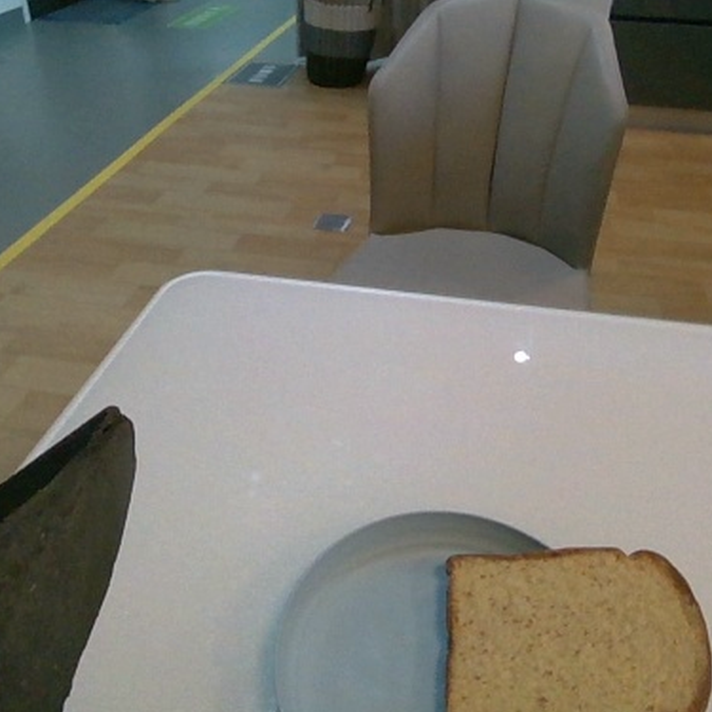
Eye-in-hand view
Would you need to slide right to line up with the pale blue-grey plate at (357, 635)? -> Nope
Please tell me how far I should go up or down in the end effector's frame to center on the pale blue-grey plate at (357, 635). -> Shift 33.8 cm down.
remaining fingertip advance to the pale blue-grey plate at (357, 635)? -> 20.8 cm along the approach axis.
